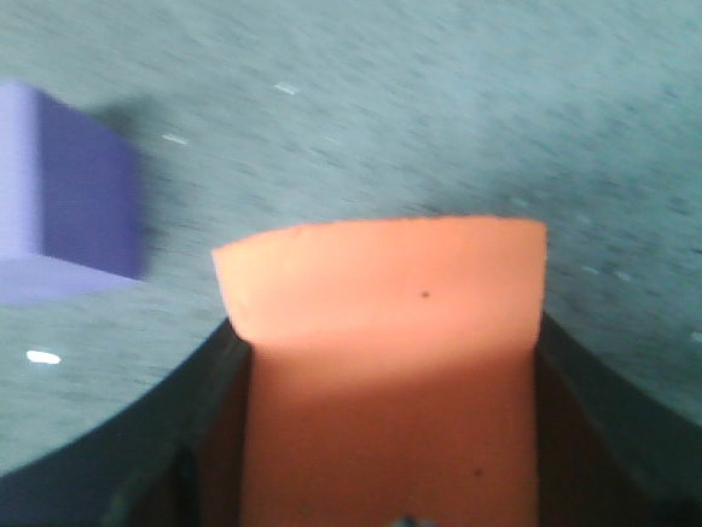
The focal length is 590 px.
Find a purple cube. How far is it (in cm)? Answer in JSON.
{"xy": [70, 225], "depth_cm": 20.1}
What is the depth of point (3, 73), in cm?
27.9
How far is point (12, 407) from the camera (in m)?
0.237
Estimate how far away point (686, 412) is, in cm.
19.2
